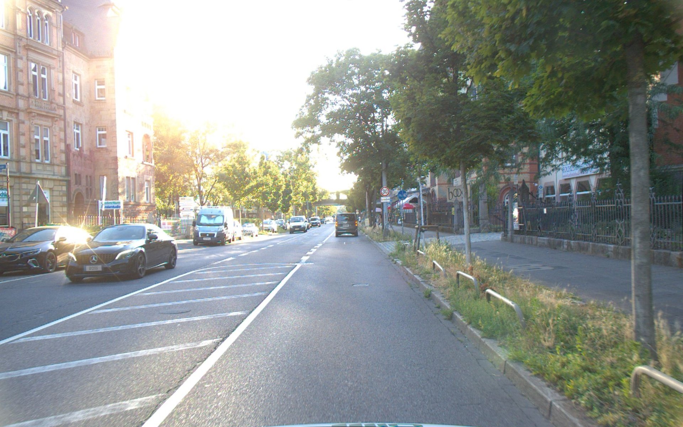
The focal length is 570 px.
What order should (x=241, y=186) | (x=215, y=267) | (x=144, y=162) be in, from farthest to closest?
(x=144, y=162)
(x=241, y=186)
(x=215, y=267)

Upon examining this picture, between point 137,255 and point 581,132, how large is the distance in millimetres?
16424

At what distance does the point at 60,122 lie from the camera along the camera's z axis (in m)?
39.3

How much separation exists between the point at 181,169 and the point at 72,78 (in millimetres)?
19998

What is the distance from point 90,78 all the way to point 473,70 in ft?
146

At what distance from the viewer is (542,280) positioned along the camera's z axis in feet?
37.4

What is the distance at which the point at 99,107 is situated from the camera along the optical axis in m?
44.3

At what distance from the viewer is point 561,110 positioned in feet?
20.7

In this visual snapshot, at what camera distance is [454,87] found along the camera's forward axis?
34.3 feet

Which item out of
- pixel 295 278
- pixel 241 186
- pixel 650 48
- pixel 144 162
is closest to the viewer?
pixel 650 48

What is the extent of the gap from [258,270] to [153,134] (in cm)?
3988

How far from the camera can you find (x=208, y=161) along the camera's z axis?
6673 centimetres

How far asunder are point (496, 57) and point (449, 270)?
271 inches

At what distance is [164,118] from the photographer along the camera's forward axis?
6513 centimetres

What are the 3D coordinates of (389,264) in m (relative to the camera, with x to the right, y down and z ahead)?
(1.35, 1.63, 18.13)

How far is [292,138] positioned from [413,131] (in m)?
29.4

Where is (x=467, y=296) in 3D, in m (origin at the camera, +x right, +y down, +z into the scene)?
(1.88, 1.29, 8.97)

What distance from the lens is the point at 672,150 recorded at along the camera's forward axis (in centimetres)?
2022

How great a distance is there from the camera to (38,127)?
3747cm

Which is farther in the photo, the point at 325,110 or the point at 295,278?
the point at 325,110

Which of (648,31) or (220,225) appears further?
(220,225)

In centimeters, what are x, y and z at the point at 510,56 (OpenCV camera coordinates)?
(148, -132, 519)

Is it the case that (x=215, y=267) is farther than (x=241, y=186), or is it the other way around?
(x=241, y=186)
